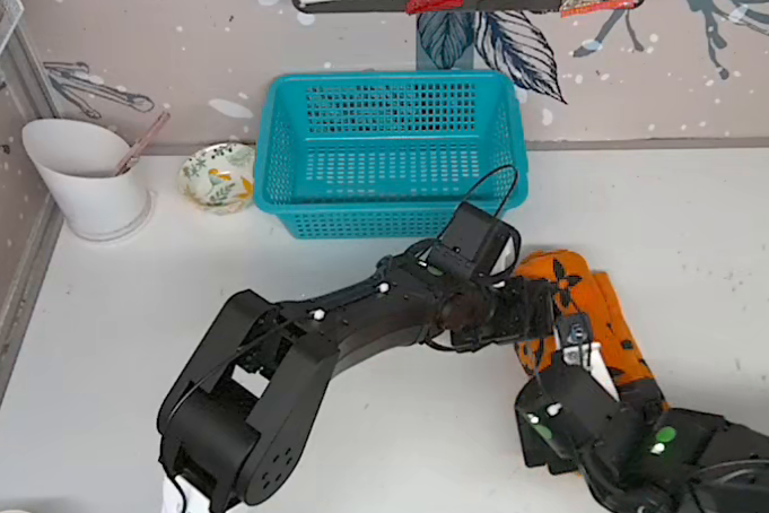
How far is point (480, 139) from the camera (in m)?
1.235
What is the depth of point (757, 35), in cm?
116.9
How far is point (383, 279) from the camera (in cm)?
73.1
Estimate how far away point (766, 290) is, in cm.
107.9
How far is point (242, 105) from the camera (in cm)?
123.3
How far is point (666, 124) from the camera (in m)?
1.258
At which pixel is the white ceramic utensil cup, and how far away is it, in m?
(90, 170), 1.108 m
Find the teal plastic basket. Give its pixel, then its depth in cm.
(339, 155), 123.5 cm
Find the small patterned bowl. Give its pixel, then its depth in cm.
(220, 179), 118.7 cm
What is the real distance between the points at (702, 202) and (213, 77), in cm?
72.5
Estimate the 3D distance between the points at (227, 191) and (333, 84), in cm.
21.8
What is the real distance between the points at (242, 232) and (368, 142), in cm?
23.9
